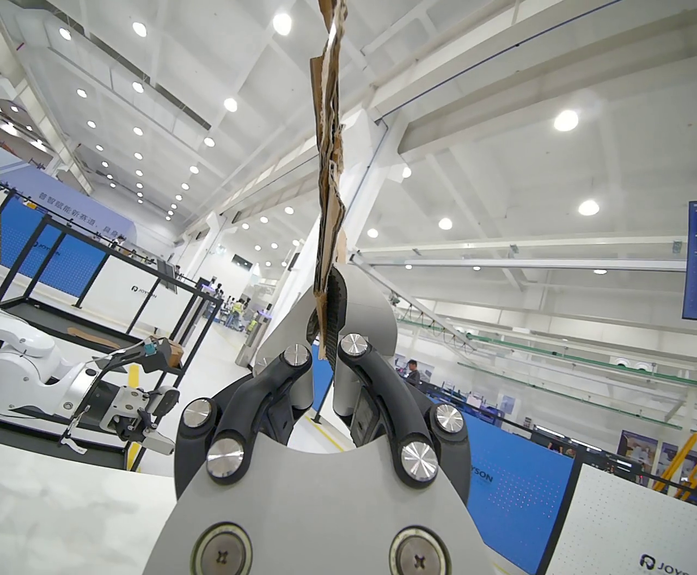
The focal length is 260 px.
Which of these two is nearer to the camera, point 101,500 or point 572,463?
point 101,500

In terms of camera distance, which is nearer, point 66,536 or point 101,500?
point 66,536

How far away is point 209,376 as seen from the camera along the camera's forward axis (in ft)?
10.830

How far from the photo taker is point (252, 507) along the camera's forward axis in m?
0.053

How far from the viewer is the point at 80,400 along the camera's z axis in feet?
1.154

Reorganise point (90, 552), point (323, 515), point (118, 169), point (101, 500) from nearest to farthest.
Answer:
point (323, 515), point (90, 552), point (101, 500), point (118, 169)

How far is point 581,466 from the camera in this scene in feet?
5.647

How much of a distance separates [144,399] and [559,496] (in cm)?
280.9

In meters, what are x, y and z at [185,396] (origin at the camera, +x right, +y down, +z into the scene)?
(-1.375, 1.111, 2.574)

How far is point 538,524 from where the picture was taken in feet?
5.738

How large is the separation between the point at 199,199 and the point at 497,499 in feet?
23.942

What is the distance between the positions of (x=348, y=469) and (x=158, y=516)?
0.642 metres

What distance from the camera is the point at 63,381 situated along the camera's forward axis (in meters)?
0.344

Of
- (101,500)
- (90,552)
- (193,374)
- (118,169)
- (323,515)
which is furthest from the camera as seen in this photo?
(118,169)

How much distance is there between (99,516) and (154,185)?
23.986ft

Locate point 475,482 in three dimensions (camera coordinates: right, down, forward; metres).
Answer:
(1.341, 1.782, 2.206)

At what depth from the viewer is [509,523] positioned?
6.192 ft

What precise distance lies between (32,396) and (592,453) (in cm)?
294.4

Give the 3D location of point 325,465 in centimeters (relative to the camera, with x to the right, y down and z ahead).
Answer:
(0.0, 4.3, 6.0)

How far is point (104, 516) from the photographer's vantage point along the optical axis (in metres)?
0.412

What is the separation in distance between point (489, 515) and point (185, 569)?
3066mm

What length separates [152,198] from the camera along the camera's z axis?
6067 millimetres

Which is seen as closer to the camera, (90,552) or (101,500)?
(90,552)
